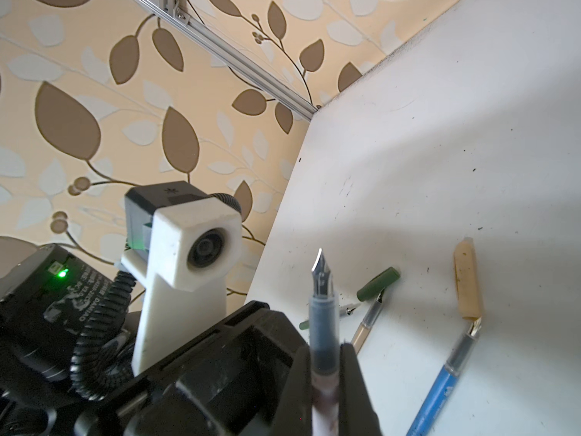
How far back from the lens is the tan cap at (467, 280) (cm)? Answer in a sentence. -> From the viewpoint of this photo, the tan cap at (467, 280) is 19.0cm away.
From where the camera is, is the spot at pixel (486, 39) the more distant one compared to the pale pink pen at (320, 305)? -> yes
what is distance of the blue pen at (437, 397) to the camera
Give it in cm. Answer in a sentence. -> In this image, the depth of the blue pen at (437, 397) is roughly 18.2cm.
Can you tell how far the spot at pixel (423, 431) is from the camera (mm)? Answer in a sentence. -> From the viewpoint of this photo, the spot at pixel (423, 431) is 185mm away.
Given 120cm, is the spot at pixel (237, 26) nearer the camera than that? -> yes
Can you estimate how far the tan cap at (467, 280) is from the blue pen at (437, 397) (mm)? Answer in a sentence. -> A straight line from the blue pen at (437, 397) to the tan cap at (467, 280) would be 85mm long.
